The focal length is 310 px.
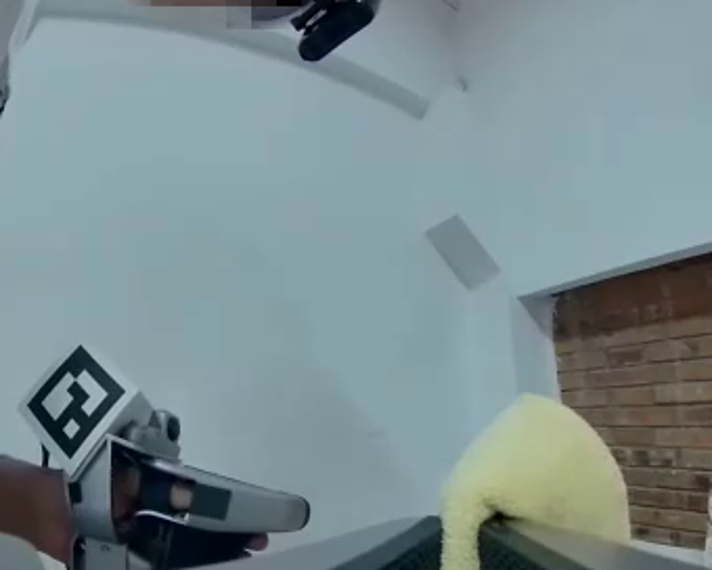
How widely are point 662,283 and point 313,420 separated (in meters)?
0.948

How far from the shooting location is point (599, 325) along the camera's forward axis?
0.731 m

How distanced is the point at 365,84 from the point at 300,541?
1305 mm

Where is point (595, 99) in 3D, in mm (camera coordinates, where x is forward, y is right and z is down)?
(702, 613, -571)

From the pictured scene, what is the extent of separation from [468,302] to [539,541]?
972 millimetres

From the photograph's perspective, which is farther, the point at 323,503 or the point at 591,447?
the point at 323,503

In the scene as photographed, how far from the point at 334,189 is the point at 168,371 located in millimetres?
588

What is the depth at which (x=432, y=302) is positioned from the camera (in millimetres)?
919

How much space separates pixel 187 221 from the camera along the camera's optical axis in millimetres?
708

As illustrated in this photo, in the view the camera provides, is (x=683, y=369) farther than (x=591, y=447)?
Yes

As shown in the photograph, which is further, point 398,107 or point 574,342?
point 398,107

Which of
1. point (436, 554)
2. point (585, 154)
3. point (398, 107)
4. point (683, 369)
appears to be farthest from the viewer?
point (398, 107)

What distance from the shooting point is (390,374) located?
2.583 feet

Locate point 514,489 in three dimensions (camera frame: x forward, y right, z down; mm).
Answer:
(79, 49, 66)

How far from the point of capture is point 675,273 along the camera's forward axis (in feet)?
1.827

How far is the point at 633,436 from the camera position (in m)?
0.562

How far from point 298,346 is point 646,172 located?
91.6 cm

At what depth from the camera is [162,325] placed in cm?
62.3

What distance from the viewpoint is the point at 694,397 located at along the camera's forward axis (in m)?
0.447

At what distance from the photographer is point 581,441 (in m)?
0.086

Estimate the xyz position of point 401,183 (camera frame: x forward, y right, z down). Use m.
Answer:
(1.008, 0.130, -0.320)

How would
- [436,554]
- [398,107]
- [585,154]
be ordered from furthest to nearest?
[398,107] > [585,154] > [436,554]

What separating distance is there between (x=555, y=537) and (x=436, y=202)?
38.64 inches
